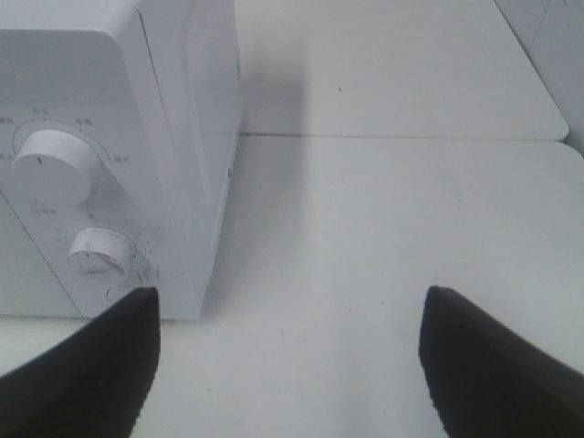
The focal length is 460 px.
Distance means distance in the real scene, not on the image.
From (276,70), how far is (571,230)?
40.5cm

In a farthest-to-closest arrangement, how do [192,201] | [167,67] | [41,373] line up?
1. [192,201]
2. [167,67]
3. [41,373]

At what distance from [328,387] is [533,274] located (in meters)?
0.21

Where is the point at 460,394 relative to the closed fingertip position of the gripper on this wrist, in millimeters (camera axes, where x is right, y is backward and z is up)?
(36, 21, -10)

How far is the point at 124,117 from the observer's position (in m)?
0.22

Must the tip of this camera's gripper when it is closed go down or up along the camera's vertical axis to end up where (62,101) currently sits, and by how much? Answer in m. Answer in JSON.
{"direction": "up", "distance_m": 0.078}

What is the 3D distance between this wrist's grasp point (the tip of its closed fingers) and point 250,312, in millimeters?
272

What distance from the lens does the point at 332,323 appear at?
0.38 meters

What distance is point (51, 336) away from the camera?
369 millimetres

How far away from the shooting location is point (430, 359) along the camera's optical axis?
0.12m

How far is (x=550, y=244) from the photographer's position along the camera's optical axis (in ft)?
1.42

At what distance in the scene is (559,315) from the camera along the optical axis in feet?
1.26

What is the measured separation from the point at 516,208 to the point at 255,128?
300mm

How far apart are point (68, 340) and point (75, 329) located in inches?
12.83

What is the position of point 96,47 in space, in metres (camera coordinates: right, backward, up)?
(-0.083, -0.195, 0.065)

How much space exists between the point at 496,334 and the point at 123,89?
0.603ft

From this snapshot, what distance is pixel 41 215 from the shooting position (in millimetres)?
274

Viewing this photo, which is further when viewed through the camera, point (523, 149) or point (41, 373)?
point (523, 149)

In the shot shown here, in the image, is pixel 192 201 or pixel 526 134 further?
pixel 526 134

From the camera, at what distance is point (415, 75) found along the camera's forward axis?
625 millimetres

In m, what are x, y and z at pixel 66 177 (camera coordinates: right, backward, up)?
(-0.111, -0.226, 0.012)

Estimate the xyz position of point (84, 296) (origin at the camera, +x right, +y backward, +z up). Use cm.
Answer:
(-15.3, -33.9, -7.0)

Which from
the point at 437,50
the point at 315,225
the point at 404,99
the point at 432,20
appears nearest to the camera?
the point at 315,225

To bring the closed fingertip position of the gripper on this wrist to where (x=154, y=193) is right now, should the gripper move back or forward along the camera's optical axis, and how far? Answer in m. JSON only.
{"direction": "forward", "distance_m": 0.137}

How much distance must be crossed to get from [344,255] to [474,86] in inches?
13.14

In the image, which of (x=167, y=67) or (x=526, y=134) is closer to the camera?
(x=167, y=67)

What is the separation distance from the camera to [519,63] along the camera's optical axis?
641 mm
